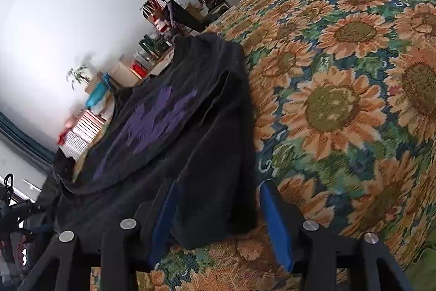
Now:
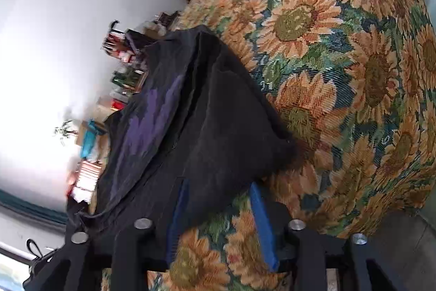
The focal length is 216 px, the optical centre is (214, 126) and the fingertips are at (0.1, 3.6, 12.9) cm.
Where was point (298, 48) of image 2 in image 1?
[320, 144]
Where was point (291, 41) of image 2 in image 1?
[317, 130]
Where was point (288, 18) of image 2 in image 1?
[327, 96]
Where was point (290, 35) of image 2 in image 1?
[319, 122]
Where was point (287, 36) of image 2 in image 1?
[316, 120]
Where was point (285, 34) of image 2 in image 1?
[316, 117]
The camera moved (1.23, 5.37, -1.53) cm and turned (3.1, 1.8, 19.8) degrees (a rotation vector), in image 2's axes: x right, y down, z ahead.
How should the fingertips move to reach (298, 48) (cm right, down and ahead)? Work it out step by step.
In image 1: (320, 144)
Lens distortion: too large to triangulate
Depth by eye ≈ 15.7 cm
Right of the camera ≈ 6.7 cm
Down from the camera ≈ -6.3 cm
Offset = (right, down, depth) − fingertips = (6.7, -6.3, 15.7) − (0.1, 3.6, 12.9) = (6.6, -9.9, 2.8) cm
Between the fingers? no
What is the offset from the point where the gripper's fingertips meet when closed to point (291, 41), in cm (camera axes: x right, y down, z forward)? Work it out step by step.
In image 1: (317, 130)
Lens distortion: too large to triangulate
Depth by eye ≈ 16.6 cm
Right of the camera ≈ 6.6 cm
Down from the camera ≈ -7.3 cm
Offset = (right, down, depth) − fingertips = (6.6, -7.3, 16.6) − (0.1, 3.6, 12.9) = (6.5, -10.9, 3.7) cm
Between the fingers? no
